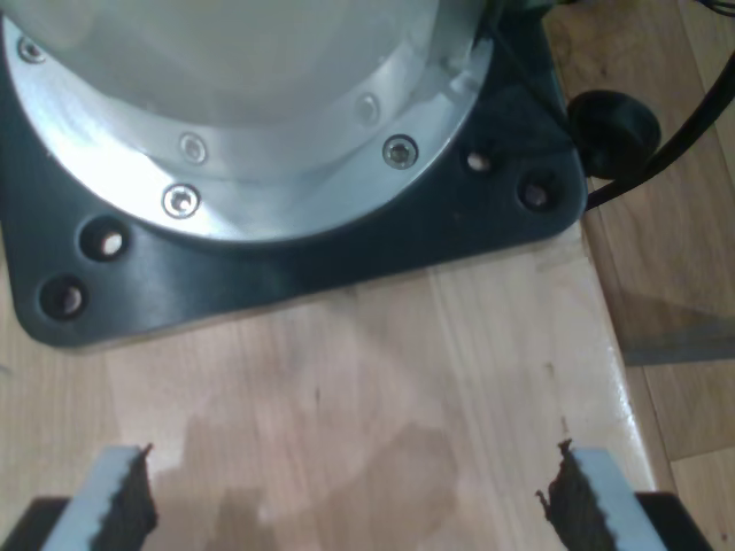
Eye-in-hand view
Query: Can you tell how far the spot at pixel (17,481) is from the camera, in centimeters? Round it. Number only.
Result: 17
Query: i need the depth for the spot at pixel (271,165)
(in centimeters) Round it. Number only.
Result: 16
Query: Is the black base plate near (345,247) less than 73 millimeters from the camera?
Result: Nope
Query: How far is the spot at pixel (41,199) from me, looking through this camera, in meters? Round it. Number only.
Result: 0.17
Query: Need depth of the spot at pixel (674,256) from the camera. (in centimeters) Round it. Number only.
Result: 89
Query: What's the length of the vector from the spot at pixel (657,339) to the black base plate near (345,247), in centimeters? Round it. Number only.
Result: 80
